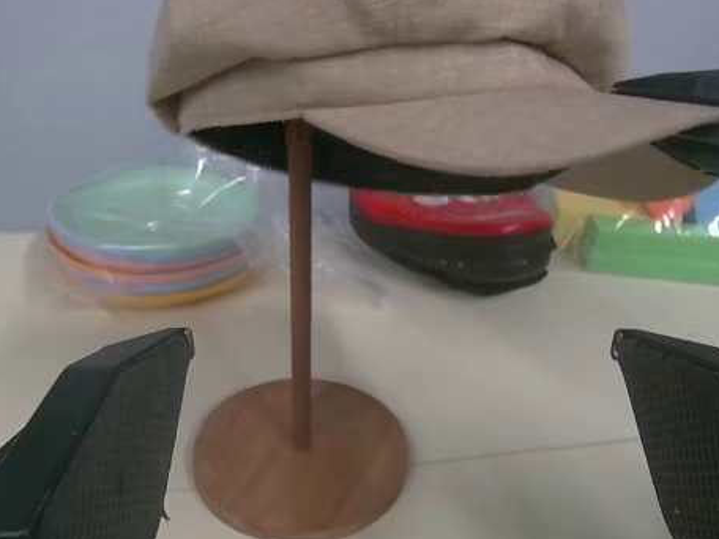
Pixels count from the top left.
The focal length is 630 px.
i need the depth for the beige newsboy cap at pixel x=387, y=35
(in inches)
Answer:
9 in
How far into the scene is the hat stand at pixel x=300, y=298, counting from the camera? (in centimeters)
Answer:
36 cm
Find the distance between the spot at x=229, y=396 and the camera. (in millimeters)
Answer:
461 mm
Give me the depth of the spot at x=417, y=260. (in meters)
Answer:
0.63 m
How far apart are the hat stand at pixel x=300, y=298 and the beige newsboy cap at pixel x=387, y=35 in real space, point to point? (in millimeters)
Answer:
172 mm
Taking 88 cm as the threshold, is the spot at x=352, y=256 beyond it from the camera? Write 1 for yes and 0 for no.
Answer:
0
